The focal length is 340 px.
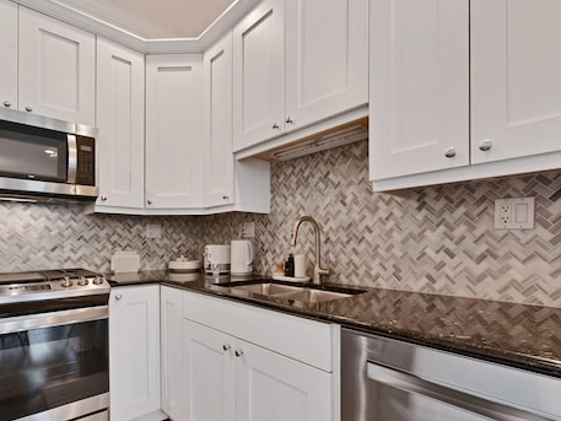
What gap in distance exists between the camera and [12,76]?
6.18ft

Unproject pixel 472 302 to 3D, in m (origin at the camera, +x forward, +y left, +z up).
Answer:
(1.28, -0.71, -0.34)

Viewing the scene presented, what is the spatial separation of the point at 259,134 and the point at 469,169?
111 centimetres

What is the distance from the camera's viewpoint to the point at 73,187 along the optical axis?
80.4 inches

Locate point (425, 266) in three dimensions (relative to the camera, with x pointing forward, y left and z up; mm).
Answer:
(1503, -625, -248)

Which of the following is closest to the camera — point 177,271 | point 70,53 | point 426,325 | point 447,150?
point 426,325

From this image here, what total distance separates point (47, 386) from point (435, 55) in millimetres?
2230

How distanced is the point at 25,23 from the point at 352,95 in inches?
74.0

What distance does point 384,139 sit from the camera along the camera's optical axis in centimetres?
133

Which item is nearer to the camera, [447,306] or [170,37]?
[447,306]

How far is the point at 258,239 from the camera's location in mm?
2408

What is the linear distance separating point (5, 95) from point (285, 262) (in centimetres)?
182

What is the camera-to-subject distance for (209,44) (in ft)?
7.74

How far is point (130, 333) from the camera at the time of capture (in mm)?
1964

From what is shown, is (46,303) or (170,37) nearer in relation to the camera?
(46,303)

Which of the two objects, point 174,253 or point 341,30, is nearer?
point 341,30

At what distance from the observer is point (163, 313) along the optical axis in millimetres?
2062

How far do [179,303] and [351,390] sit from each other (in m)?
1.17

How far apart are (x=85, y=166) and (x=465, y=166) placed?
2053 mm

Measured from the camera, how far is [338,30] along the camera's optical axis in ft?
4.99

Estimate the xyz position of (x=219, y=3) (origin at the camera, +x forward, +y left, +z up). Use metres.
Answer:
(2.49, 0.44, 1.45)

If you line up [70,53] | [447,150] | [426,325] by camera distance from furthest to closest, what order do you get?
[70,53], [447,150], [426,325]

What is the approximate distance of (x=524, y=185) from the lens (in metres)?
1.26
